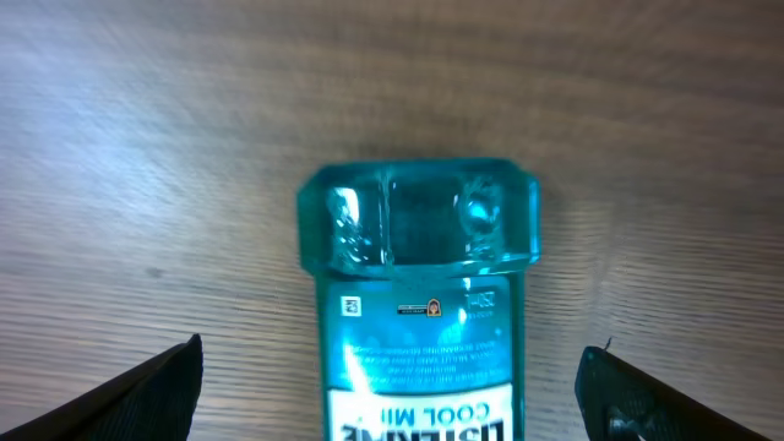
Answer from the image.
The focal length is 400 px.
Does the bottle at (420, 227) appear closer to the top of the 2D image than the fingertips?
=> Yes.
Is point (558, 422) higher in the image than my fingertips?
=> No.
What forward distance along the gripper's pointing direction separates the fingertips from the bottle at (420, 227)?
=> It's 0.034 m.
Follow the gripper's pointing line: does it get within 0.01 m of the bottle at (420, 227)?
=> No
